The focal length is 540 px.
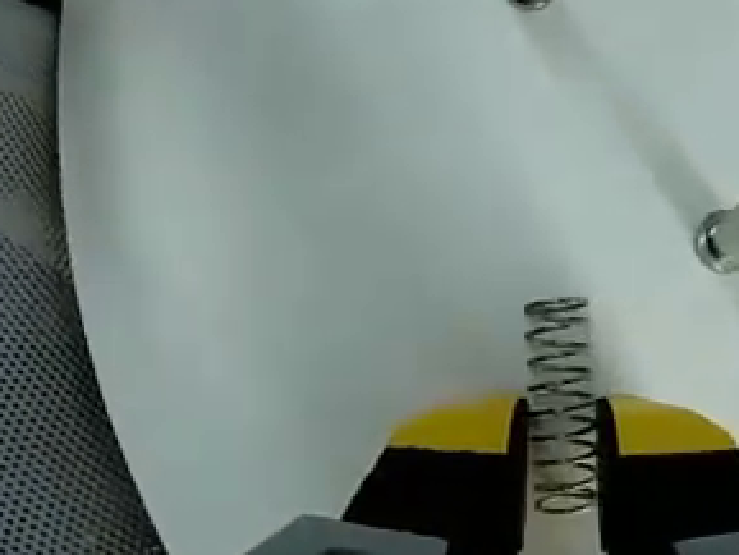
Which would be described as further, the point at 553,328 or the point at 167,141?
the point at 167,141

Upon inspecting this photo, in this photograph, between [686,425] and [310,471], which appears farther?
[310,471]

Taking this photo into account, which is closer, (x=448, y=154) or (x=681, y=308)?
(x=681, y=308)

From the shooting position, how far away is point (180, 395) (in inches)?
6.18

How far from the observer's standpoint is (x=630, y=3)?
0.135 m

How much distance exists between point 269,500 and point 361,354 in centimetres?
5.2

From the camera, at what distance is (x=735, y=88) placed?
0.398 ft

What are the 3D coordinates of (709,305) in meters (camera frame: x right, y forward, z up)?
(0.083, 0.117, -0.010)

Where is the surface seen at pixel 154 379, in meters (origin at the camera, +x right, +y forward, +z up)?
(-0.069, 0.161, -0.034)

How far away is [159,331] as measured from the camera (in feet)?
0.534

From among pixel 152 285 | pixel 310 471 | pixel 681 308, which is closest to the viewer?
pixel 681 308

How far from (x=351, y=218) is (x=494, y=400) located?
6.4 cm

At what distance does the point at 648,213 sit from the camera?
12.5cm

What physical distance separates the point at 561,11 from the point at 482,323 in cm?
9.6

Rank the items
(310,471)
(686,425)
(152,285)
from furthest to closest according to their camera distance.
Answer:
(152,285) > (310,471) > (686,425)

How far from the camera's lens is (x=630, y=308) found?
12.3cm

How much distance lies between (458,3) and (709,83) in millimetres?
82

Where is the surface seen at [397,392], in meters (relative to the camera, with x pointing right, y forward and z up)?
(0.006, 0.138, -0.029)

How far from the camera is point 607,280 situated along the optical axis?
0.126m

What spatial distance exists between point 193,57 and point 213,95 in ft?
0.072

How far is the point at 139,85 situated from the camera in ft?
0.609

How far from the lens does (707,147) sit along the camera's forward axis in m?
0.122

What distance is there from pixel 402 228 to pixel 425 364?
36mm
